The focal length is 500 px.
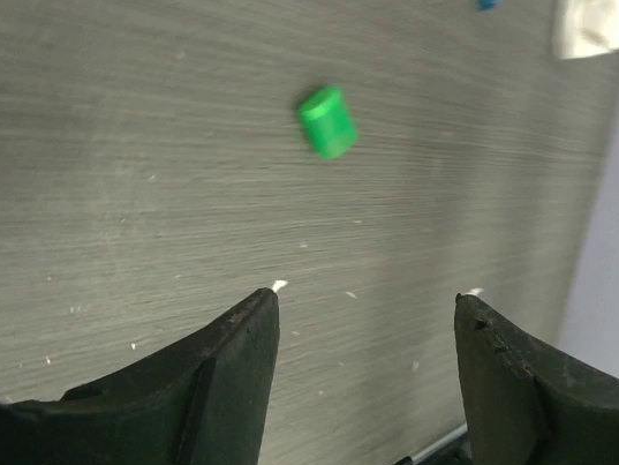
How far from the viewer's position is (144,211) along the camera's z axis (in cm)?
22.7

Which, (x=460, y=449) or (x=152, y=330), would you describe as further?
(x=460, y=449)

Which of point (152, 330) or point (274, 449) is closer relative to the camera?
point (152, 330)

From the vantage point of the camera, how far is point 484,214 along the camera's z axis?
43.1 centimetres

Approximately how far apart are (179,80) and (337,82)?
93 mm

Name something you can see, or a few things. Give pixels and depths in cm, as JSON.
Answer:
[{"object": "green cap", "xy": [329, 121], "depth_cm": 26.4}]

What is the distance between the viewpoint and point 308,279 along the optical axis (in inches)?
12.02

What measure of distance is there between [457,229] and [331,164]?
0.16 meters

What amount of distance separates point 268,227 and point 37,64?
0.415 ft

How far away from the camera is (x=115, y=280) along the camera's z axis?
22.8cm

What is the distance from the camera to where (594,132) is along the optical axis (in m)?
0.56

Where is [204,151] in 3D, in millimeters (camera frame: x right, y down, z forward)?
(-47, -37, 239)

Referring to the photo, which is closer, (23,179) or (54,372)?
(23,179)

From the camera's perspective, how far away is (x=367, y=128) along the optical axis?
30.4 centimetres

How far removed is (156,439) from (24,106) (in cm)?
16.2

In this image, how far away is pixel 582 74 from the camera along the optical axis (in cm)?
49.3

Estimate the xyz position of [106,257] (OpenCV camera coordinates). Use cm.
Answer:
(-8.5, 1.1, 22.2)

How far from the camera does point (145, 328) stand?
243 mm
